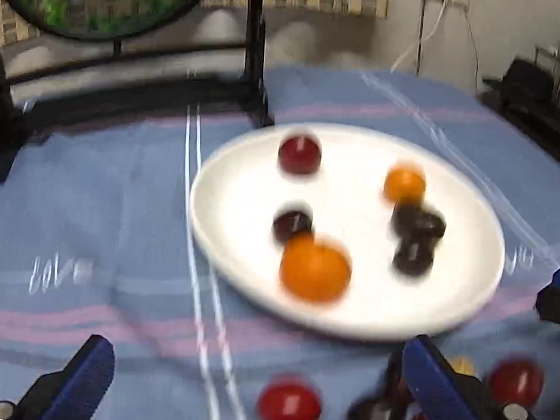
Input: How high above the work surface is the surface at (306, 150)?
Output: about 2.8 centimeters
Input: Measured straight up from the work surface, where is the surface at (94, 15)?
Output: about 15.1 centimeters
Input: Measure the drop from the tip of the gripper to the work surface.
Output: about 7.6 centimeters
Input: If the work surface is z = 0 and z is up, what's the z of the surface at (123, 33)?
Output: about 12.1 centimeters
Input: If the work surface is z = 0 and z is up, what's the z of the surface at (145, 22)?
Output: about 13.0 centimeters
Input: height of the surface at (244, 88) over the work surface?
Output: about 3.2 centimeters
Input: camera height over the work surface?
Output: about 19.1 centimeters
